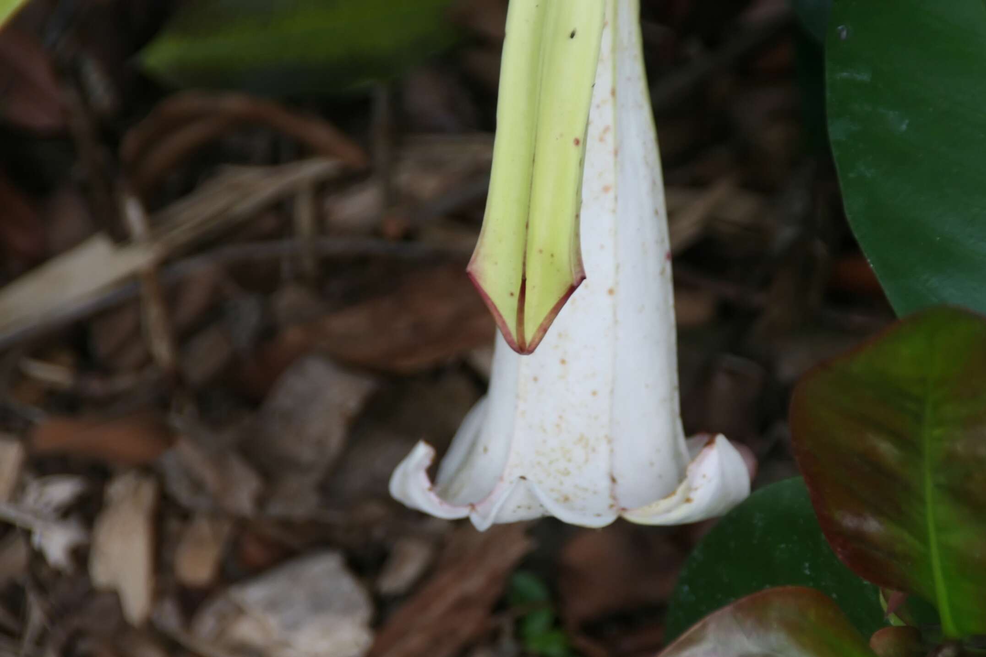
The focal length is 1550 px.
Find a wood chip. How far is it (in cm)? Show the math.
Location: (393, 328)
Endpoints: (258, 359), (486, 310)
Size in the image = √((486 − 258)² + (359 − 310)²) = 233 px
Actual size ≈ 6.9 cm
Distance from the camera = focal length × actual size / size in the image = 1550 × 6.9 / 233 = 45.9 cm
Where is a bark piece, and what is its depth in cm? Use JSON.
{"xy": [437, 620], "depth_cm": 42.7}
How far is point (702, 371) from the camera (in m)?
0.452
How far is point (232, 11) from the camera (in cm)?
44.4
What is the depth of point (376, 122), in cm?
48.8
